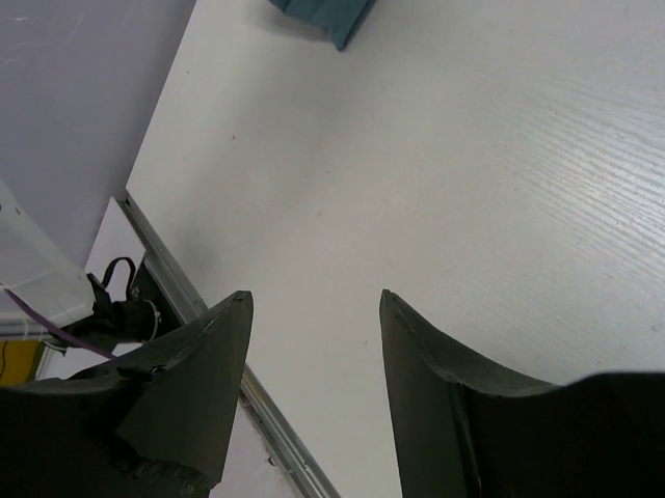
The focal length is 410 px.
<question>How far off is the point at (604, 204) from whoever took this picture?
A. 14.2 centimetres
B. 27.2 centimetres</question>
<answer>B</answer>
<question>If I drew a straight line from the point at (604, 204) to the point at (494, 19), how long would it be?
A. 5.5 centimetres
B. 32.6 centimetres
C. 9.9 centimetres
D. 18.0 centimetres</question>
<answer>D</answer>
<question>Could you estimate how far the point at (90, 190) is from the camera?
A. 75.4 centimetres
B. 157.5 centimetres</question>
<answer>A</answer>
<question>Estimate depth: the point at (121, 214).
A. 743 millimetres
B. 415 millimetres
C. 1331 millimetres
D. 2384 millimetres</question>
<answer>A</answer>
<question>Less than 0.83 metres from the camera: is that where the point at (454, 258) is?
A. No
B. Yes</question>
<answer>B</answer>
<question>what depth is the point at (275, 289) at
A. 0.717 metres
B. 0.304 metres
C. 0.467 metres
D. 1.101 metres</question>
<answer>C</answer>
